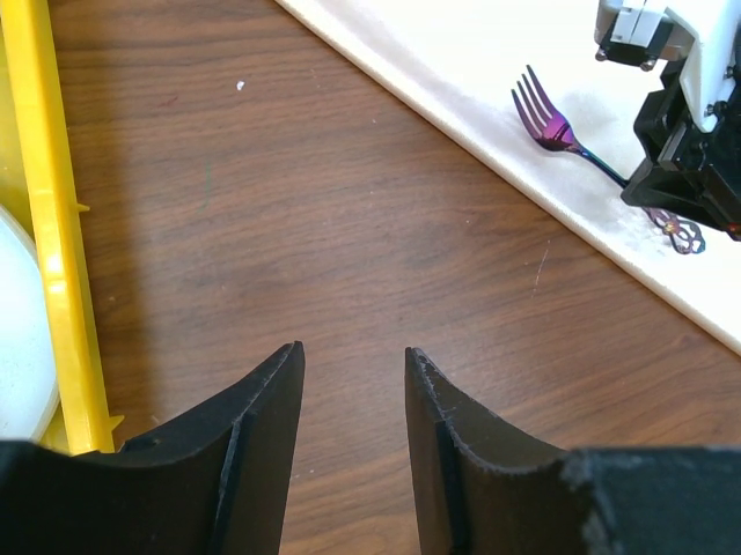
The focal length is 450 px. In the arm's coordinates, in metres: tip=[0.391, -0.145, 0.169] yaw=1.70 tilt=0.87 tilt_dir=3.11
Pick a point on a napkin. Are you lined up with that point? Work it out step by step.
Napkin: pixel (452, 57)
Spot straight below the gripper: (318, 321)
Error right in the image ≈ 0.090 m
Error up in the image ≈ 0.183 m
Image right, in the arm's axes = (cos(yaw), sin(yaw)) = (cos(1.70), sin(1.70)) = (-0.129, 0.992)
Image up, in the arm's axes = (-sin(yaw), cos(yaw)) = (-0.992, -0.129)
Move = error right × image right + error up × image up = 0.090 × (-0.129, 0.992) + 0.183 × (-0.992, -0.129) = (-0.193, 0.066) m
Target = tip + move = (0.391, -0.145) + (-0.193, 0.066) = (0.198, -0.079) m
Distance to move = √((-0.193)² + 0.066²) = 0.204 m
Lined up (within 0.02 m)? 0.204 ≥ 0.02, so no
